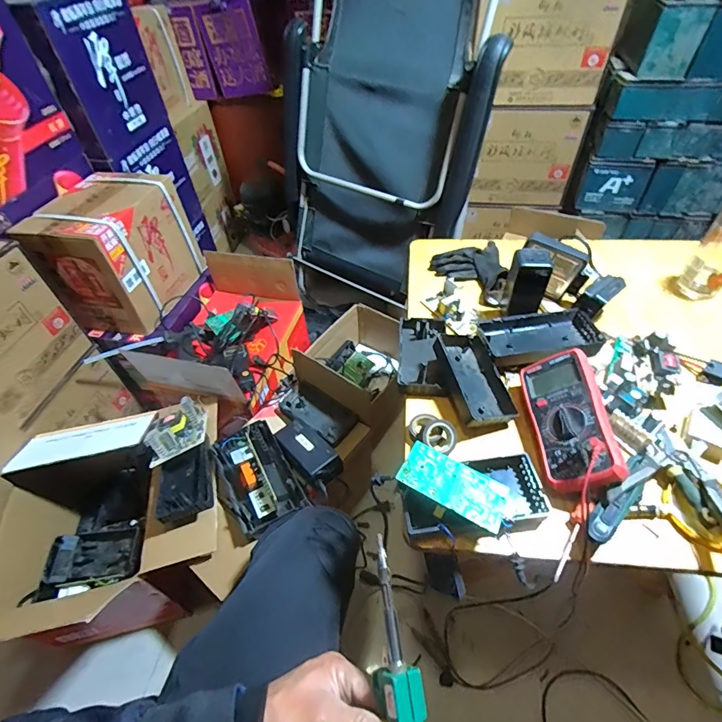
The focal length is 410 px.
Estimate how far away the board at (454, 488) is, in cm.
48.9
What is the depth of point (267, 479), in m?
0.783
